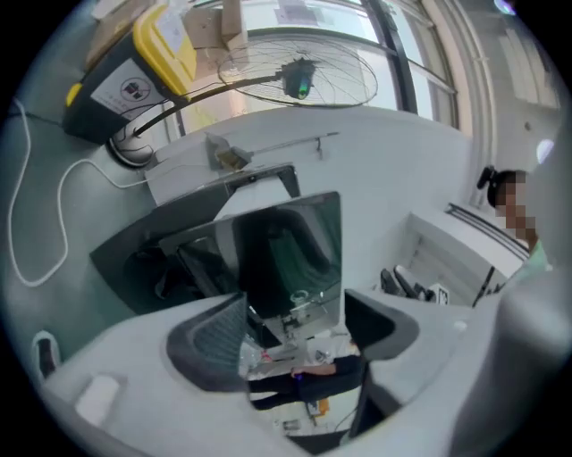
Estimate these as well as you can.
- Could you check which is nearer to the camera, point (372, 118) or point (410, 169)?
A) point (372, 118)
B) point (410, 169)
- A)
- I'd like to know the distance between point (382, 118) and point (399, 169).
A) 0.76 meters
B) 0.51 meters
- B)
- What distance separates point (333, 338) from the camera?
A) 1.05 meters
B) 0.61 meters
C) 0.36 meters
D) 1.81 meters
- D)
